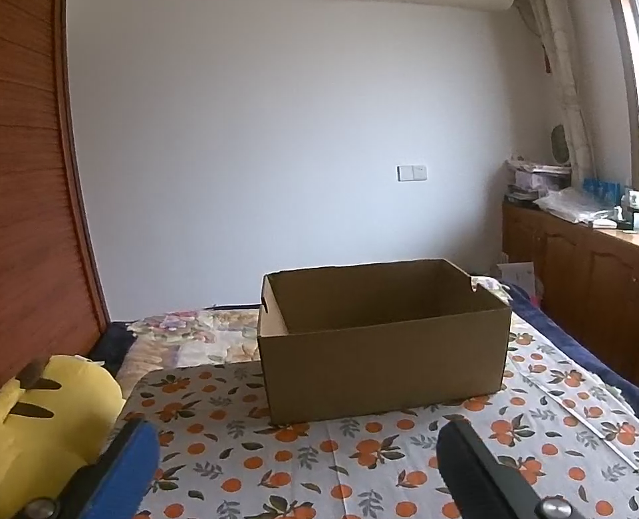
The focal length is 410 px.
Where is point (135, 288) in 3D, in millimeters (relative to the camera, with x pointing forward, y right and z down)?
(2232, -1076, 147)

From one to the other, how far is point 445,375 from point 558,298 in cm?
175.8

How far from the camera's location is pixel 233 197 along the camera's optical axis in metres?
2.18

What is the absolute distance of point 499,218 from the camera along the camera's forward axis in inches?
92.90

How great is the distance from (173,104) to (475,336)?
81.18 inches

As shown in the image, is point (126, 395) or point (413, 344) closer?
point (413, 344)

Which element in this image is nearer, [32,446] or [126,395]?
[32,446]

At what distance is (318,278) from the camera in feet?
2.16

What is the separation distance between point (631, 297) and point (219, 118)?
7.022 feet

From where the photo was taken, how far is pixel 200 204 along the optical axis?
7.102 ft

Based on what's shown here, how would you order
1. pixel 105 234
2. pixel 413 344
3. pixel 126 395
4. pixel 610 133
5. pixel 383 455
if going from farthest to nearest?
pixel 105 234 → pixel 610 133 → pixel 126 395 → pixel 413 344 → pixel 383 455

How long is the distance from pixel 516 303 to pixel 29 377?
149.6cm

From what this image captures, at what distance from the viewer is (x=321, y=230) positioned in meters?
2.28

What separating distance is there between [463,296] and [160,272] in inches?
78.33

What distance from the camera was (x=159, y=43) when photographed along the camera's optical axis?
6.281 feet

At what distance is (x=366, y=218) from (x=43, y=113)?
67.69 inches

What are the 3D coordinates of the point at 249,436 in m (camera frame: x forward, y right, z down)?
(0.444, -0.083, 0.208)

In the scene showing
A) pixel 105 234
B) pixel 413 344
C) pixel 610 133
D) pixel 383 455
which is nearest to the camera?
pixel 383 455

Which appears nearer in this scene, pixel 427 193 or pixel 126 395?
pixel 126 395

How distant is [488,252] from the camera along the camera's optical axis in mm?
2404

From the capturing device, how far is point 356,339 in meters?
0.44

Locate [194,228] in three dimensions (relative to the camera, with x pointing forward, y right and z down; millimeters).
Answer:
(2192, -688, -180)

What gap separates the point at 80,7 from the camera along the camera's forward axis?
5.829 feet
